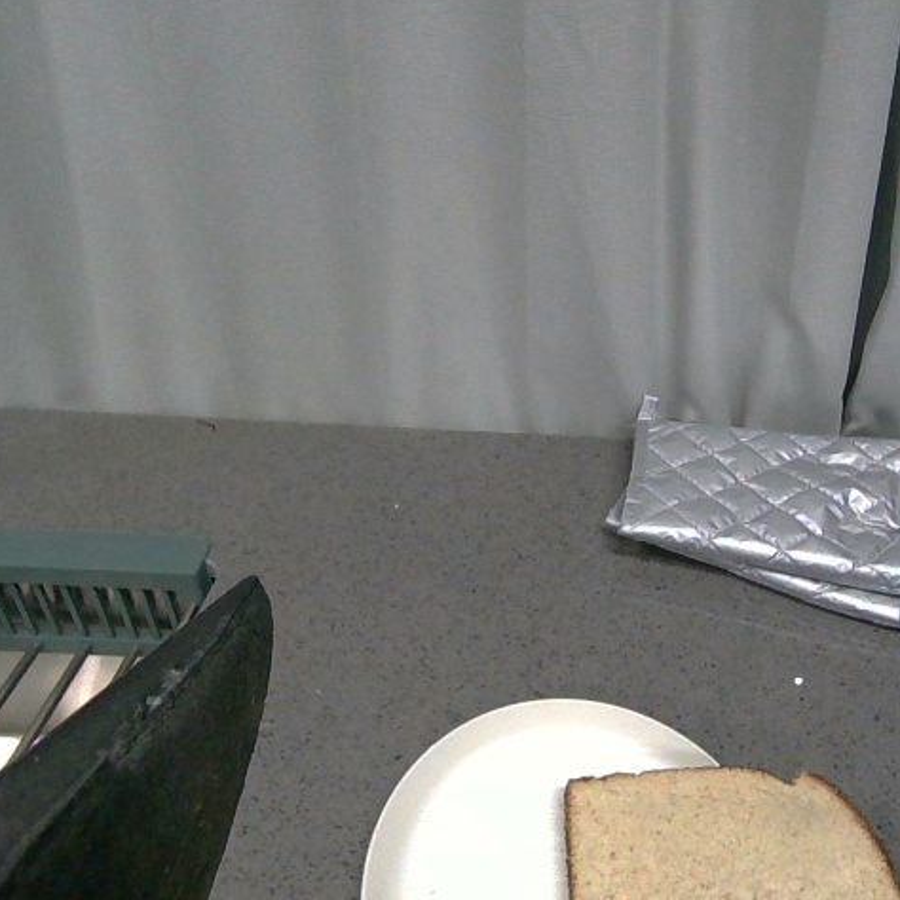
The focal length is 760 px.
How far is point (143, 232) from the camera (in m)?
0.588
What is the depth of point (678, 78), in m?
0.515
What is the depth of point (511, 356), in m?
0.622
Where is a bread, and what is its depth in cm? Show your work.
Pixel: (728, 840)
Edge pixels: (566, 833), (872, 833)
Apparent span = 872 − 566 = 306 px
Physical span ≈ 13.4 cm
Distance = focal length × physical span ÷ apparent span = 760 × 13.4 ÷ 306 = 33.3 cm
